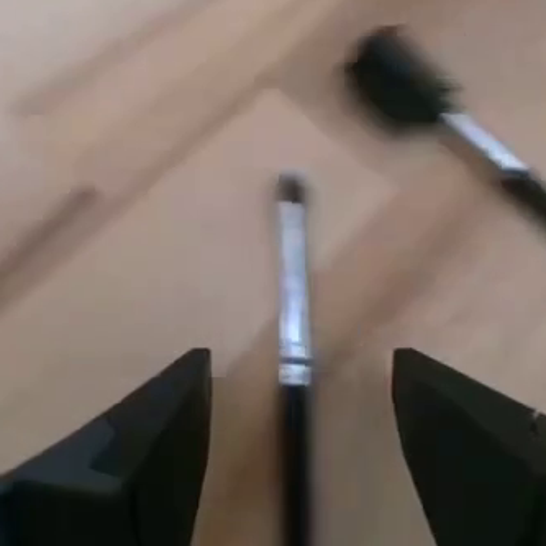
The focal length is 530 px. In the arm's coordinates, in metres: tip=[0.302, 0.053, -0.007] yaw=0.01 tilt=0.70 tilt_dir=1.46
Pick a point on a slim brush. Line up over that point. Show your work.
Slim brush: pixel (294, 335)
Where the gripper would land: (302, 379)
Gap right in the image ≈ -0.002 m
Gap up in the image ≈ 0.010 m
Image right, in the arm's axes = (cos(yaw), sin(yaw)) = (cos(0.01), sin(0.01)) = (1.000, 0.010)
Image up, in the arm's axes = (-sin(yaw), cos(yaw)) = (-0.010, 1.000)
Move = gap right * image right + gap up * image up = -0.002 * (1.000, 0.010) + 0.010 * (-0.010, 1.000) = (-0.002, 0.010) m
Target = tip + move = (0.302, 0.053) + (-0.002, 0.010) = (0.300, 0.063) m
Distance to move = sqrt((-0.002)^2 + 0.010^2) = 0.010 m
Already lined up (within 0.02 m)? 0.010 < 0.02, so yes
